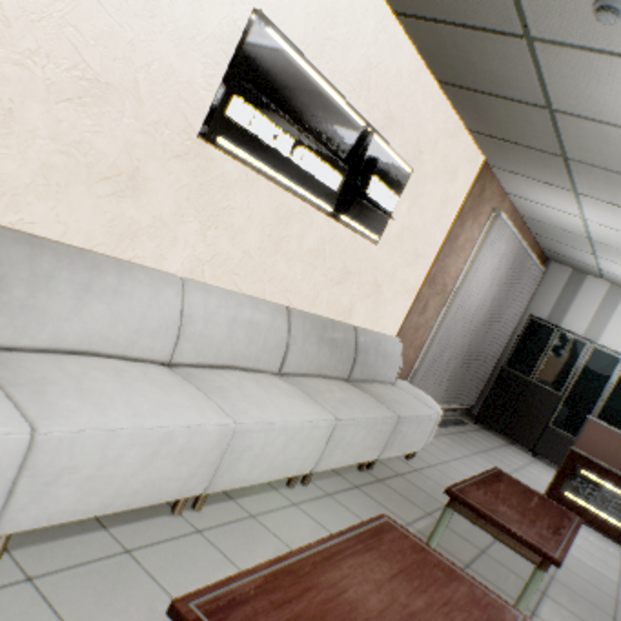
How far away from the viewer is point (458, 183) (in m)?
6.28

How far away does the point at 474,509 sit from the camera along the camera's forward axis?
12.6ft

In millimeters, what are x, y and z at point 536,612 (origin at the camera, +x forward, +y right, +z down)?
(4064, 1551, 2085)

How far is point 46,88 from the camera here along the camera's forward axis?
8.03ft

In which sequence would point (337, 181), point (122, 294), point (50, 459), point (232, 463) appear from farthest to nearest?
point (337, 181) > point (232, 463) > point (122, 294) > point (50, 459)

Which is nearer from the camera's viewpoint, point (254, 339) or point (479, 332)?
point (254, 339)

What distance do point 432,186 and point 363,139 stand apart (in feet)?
5.64

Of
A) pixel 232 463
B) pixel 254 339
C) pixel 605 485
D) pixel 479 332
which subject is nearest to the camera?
pixel 232 463

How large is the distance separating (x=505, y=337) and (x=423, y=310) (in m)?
3.99

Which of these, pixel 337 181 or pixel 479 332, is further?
pixel 479 332

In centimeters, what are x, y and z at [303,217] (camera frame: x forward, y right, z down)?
(433, -6, -69)

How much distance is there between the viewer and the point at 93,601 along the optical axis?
7.28 feet

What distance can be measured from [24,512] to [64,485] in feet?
0.54

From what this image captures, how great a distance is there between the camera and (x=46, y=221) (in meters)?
2.71

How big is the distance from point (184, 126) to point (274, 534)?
7.73 feet

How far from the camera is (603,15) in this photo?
2.89 metres

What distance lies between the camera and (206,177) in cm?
339

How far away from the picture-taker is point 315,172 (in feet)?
13.3

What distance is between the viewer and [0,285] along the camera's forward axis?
2.38 metres

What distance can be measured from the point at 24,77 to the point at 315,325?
2.92 metres

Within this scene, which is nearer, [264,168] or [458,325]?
[264,168]

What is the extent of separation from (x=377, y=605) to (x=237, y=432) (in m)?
1.24

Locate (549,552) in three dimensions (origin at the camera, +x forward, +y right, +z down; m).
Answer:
(3.63, 1.46, 1.49)
